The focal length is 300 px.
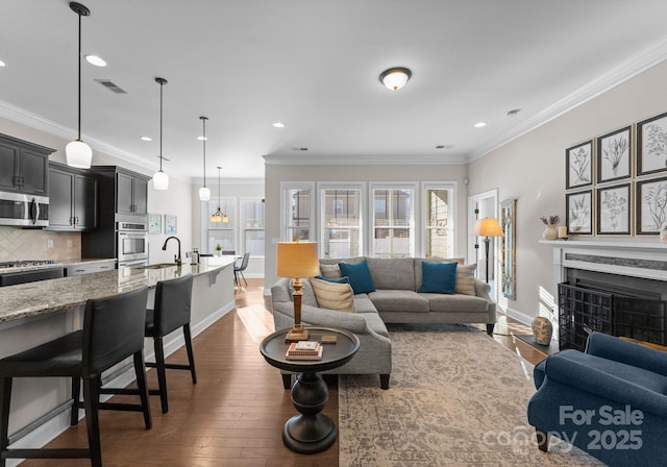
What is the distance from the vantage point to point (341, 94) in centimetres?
340

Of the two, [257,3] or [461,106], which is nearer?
[257,3]

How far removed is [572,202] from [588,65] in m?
1.44

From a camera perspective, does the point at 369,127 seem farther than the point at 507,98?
Yes

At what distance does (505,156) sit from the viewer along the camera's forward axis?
4805mm

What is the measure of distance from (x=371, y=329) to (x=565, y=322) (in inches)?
91.0

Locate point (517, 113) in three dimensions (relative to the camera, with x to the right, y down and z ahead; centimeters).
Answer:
(242, -159, 394)

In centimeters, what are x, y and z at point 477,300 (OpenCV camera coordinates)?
(186, 87, 386)

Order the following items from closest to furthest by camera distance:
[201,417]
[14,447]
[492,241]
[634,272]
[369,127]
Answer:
1. [14,447]
2. [201,417]
3. [634,272]
4. [369,127]
5. [492,241]

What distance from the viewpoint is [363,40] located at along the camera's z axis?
242 cm

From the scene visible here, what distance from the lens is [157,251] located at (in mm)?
7070

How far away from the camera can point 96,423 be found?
152 cm

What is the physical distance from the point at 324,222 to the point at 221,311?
2652 millimetres

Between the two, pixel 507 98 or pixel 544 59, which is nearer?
pixel 544 59

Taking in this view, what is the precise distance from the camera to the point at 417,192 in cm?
617

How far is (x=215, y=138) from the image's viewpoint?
197 inches

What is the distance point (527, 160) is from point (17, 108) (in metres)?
6.84

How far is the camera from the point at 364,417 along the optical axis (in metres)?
2.09

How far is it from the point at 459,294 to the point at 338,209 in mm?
3019

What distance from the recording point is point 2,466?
152cm

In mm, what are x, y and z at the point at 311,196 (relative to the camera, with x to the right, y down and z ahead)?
(-465, -767, 6195)

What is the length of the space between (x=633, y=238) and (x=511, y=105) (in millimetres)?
1978

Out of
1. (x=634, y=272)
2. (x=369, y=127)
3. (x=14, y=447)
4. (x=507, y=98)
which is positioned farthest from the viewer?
(x=369, y=127)
